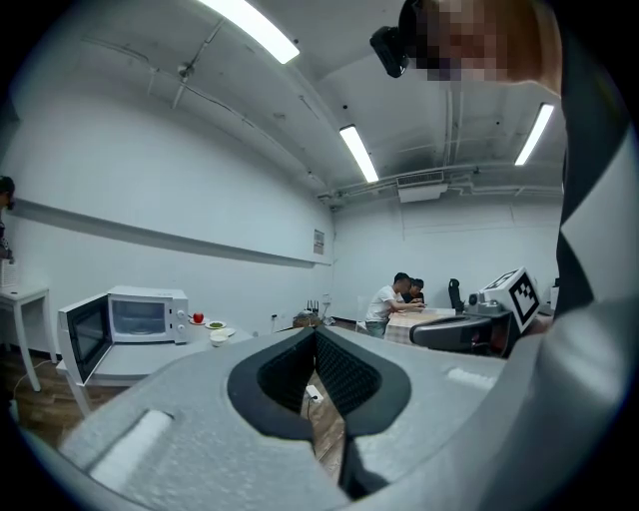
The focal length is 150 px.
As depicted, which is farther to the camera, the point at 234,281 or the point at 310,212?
the point at 310,212

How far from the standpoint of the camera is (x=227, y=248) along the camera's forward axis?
6.275ft

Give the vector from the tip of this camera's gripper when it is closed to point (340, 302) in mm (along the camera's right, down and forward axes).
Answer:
(596, 1217, 3608)

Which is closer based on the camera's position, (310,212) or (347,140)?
(347,140)

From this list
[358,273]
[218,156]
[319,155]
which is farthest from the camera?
[358,273]

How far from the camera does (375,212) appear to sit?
3614 mm

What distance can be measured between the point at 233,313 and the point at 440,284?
12.631 feet

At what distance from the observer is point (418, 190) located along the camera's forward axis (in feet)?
8.374

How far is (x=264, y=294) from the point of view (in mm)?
2389

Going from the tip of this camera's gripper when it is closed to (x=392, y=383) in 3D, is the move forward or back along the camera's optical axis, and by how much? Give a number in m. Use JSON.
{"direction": "back", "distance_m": 0.067}

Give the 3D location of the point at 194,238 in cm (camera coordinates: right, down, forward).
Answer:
(-140.6, -17.5, 144.1)

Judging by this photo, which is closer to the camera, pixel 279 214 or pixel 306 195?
pixel 279 214

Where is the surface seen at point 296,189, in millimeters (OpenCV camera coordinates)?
(-436, -1322, 2943)

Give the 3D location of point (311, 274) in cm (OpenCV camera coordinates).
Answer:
(-14.5, 49.9, 343.7)

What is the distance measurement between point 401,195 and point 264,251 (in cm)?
292.3

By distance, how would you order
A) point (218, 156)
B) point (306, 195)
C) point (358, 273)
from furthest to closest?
point (358, 273), point (306, 195), point (218, 156)

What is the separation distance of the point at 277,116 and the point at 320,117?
25.00 inches

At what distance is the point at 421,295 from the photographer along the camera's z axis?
2194 mm

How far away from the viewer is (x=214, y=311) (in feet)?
5.569

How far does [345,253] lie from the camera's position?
12.775 ft

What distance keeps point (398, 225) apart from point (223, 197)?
11.493 ft

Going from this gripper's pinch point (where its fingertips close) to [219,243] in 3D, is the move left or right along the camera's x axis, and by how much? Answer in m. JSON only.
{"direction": "left", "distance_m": 1.237}

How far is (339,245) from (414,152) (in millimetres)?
2751

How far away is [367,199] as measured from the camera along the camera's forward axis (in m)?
3.768

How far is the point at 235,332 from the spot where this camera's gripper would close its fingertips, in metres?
1.069

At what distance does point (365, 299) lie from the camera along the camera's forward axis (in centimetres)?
240.1

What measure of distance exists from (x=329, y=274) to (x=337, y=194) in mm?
2030
